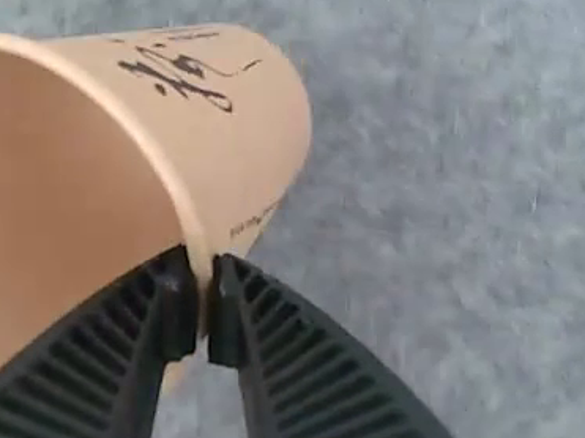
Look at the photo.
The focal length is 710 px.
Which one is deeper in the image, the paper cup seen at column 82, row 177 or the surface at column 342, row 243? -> the surface at column 342, row 243
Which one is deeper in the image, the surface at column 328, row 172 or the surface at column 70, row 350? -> the surface at column 328, row 172
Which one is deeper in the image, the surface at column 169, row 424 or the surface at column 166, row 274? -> the surface at column 169, row 424
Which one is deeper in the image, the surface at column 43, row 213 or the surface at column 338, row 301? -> the surface at column 338, row 301
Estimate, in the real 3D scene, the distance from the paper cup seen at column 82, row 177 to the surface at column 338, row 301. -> ~8.4 cm
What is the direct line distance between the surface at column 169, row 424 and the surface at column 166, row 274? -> ~9.7 cm
